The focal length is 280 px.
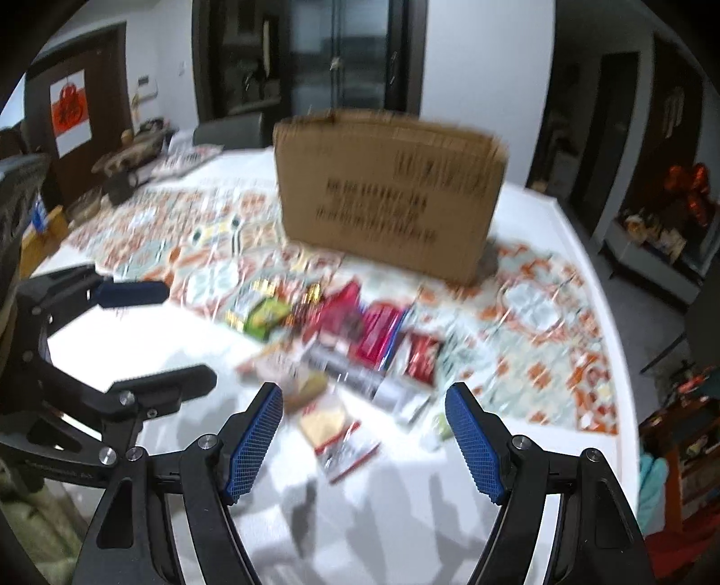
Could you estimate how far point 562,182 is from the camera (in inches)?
95.42

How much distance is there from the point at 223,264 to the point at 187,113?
6.758ft

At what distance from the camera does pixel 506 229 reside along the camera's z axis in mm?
396

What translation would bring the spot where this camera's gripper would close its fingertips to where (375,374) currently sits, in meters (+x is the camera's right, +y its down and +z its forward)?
(0.007, 0.011, 0.071)

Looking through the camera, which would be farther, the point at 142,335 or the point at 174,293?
the point at 174,293

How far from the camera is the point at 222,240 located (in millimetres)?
350

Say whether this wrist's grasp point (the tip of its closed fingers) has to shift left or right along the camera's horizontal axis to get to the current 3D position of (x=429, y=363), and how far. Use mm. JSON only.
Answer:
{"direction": "right", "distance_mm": 48}

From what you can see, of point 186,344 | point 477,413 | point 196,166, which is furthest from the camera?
point 196,166

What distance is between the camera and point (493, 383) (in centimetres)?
21.1

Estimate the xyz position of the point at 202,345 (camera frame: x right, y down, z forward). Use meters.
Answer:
(-0.153, 0.033, 0.229)

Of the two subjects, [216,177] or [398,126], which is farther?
[216,177]

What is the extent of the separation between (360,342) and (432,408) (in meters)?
0.078

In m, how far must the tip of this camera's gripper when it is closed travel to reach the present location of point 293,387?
0.074

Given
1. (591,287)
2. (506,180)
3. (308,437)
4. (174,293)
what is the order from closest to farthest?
(308,437)
(174,293)
(591,287)
(506,180)

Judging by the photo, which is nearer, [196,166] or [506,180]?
[196,166]

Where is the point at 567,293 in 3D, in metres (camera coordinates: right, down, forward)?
(0.267, -0.022, 0.294)

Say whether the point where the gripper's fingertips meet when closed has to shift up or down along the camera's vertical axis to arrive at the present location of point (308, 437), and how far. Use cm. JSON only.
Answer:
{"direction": "down", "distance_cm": 5.1}

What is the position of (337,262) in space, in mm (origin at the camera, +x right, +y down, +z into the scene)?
(-31, -55, 315)

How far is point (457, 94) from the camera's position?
0.943m

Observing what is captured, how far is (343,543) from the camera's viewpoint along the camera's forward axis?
0.423ft

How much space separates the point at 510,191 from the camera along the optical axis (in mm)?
527

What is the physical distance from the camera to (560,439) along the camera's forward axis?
170 millimetres

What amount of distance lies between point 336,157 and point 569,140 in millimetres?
3683

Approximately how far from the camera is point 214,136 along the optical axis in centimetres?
77.5

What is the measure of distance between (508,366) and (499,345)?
0.023 m

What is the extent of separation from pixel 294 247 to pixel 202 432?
0.240 metres

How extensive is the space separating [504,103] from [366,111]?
0.738 metres
